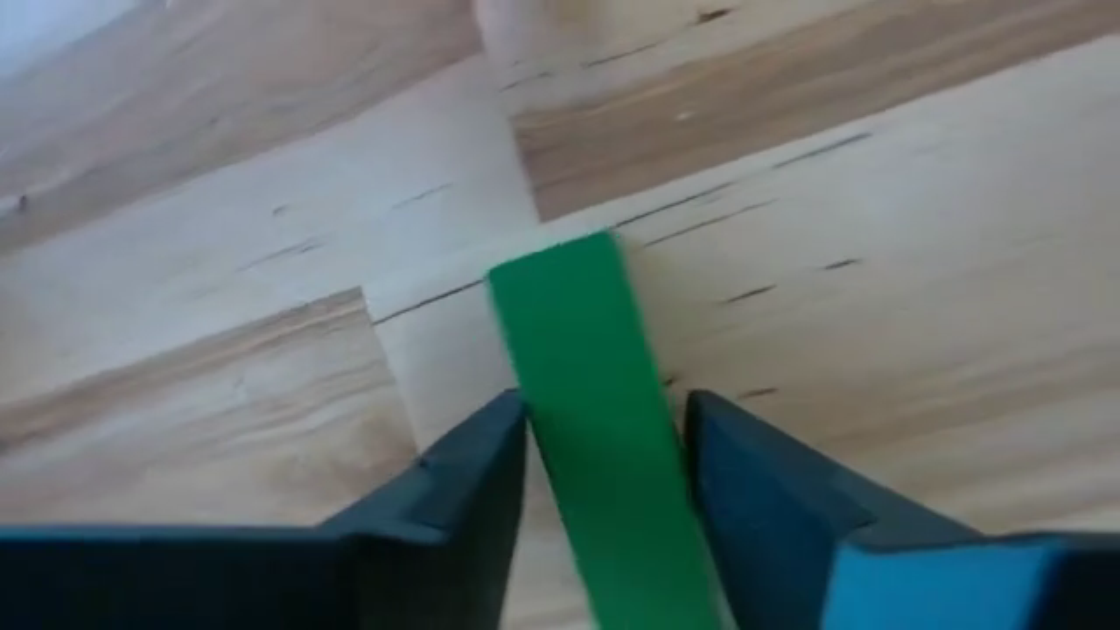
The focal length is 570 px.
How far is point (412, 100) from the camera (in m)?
0.11
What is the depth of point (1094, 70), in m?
0.09
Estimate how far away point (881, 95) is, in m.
0.09
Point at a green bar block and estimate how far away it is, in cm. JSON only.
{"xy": [566, 305], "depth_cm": 9.2}
